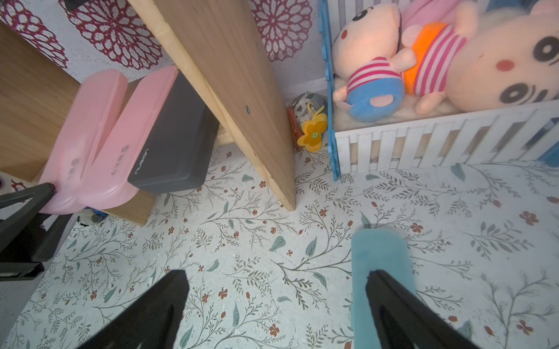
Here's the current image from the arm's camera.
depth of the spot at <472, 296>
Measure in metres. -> ~0.236 metres.
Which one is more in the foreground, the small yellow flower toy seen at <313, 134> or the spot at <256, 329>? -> The spot at <256, 329>.
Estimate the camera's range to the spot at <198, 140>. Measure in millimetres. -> ~180 millimetres.
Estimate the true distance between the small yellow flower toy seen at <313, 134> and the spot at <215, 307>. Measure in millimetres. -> ~343 millimetres.
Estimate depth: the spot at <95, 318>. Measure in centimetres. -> ~40.2 centimetres.
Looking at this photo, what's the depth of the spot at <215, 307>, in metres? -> ~0.331 metres.
